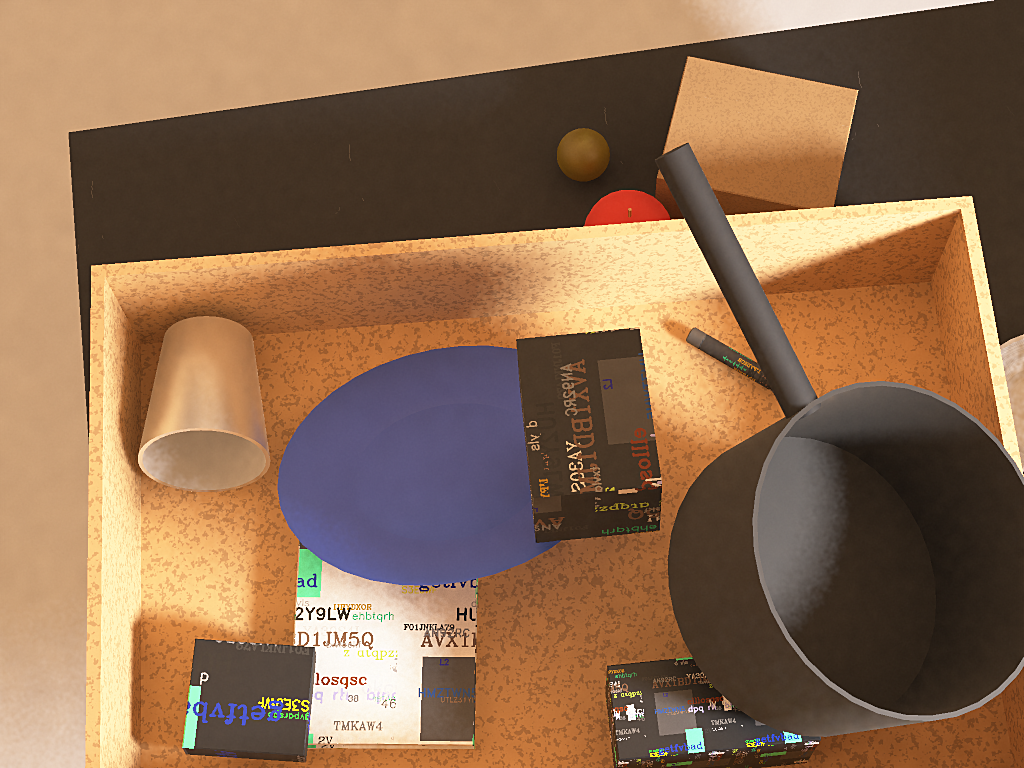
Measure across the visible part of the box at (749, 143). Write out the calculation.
Physical size ≈ 12.7 cm
Endpoints: (669, 127), (842, 162)
Size in the image = sqrt((842 - 669)^2 + (162 - 127)^2) = 177 px
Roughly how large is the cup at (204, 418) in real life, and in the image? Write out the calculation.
Physical size ≈ 12.5 cm
Endpoints: (204, 316), (204, 491)
Size in the image = 491 - 316 = 175 px
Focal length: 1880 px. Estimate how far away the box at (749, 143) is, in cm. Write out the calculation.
Distance from the camera = focal length * physical size / size in the image = 1880 * 12.7 / 177 = 134.9 cm
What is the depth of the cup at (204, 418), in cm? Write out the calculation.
Distance from the camera = focal length * physical size / size in the image = 1880 * 12.5 / 175 = 134.3 cm
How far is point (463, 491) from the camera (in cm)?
127.6
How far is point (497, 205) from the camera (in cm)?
142.2
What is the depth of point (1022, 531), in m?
1.144
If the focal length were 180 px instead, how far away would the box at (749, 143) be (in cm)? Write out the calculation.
Distance from the camera = focal length * physical size / size in the image = 180 * 12.7 / 177 = 12.9 cm
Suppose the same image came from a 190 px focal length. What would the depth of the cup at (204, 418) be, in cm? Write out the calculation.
Distance from the camera = focal length * physical size / size in the image = 190 * 12.5 / 175 = 13.6 cm
